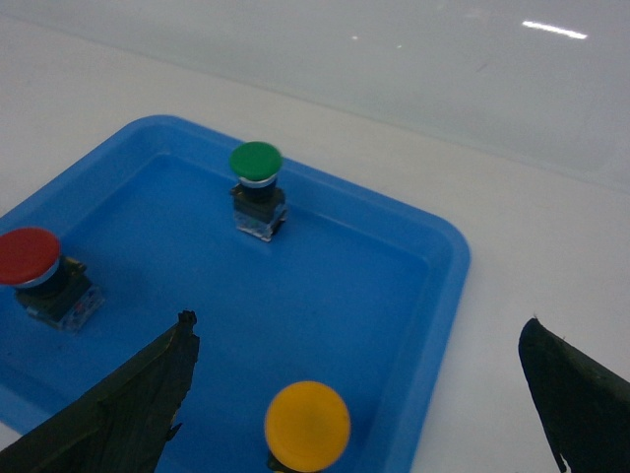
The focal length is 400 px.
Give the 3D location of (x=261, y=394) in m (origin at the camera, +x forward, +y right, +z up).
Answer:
(0.255, -0.040, -0.095)

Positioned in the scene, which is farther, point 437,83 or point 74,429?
point 437,83

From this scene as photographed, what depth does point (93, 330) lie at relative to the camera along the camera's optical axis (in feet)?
0.893

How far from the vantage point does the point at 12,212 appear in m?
0.295

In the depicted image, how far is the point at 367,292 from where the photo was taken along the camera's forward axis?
30.9 cm

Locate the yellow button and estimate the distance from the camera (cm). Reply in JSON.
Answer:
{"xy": [306, 426], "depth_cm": 17.7}

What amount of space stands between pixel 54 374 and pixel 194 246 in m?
0.128

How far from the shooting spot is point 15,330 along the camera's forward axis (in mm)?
268

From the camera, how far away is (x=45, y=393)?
243 mm

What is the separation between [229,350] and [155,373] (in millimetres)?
201

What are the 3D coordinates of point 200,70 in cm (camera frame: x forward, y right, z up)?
(52.2, -16.4, 23.7)

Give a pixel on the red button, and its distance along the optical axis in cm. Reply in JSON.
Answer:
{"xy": [29, 257], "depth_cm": 22.2}

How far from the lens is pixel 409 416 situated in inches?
8.97

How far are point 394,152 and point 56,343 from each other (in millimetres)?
345

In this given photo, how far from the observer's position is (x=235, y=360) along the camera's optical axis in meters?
0.268

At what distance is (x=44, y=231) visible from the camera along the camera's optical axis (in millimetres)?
233

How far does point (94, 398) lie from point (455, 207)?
0.356 metres

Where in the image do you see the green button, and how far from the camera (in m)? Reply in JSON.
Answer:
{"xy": [255, 162], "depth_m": 0.279}

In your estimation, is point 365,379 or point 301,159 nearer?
point 365,379

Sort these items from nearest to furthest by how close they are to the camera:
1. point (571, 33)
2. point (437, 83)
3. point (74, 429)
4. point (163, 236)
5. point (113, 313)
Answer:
point (74, 429) < point (113, 313) < point (163, 236) < point (571, 33) < point (437, 83)
